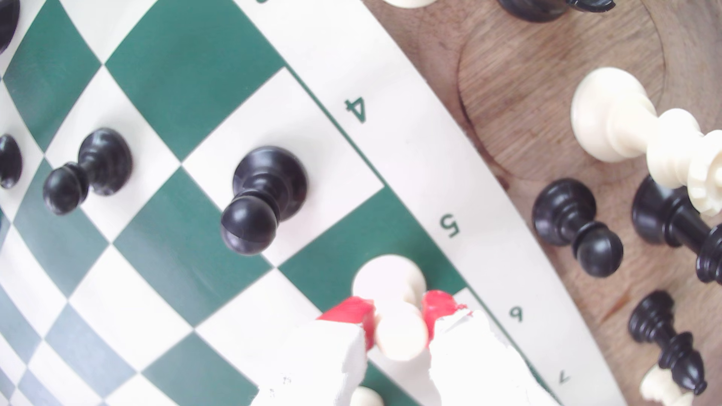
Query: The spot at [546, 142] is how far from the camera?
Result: approx. 10.9 centimeters
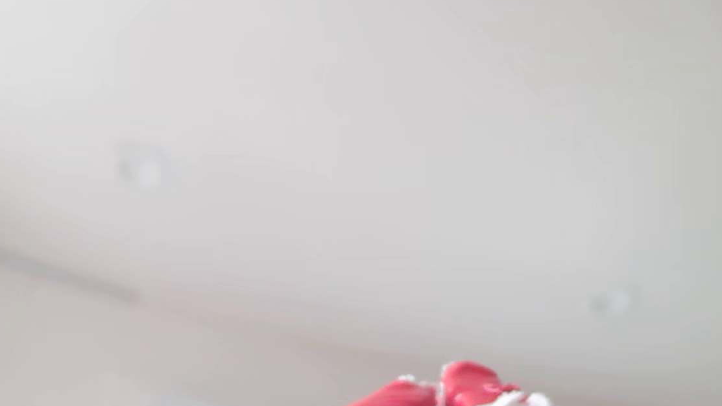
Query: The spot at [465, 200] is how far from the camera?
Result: approx. 48.6 centimeters
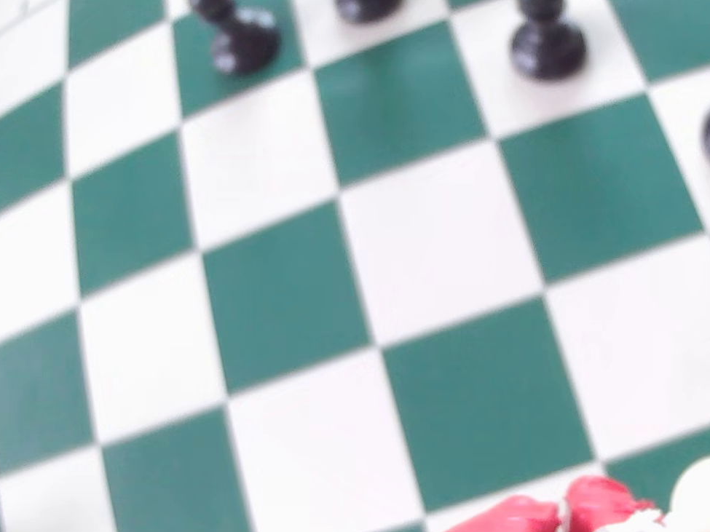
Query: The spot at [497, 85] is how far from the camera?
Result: approx. 20.1 centimeters
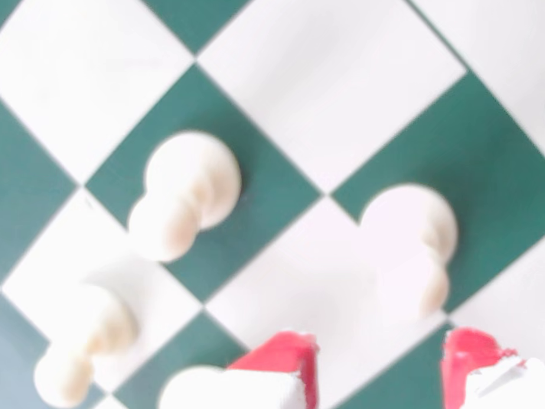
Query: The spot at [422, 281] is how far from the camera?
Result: approx. 11.6 centimeters
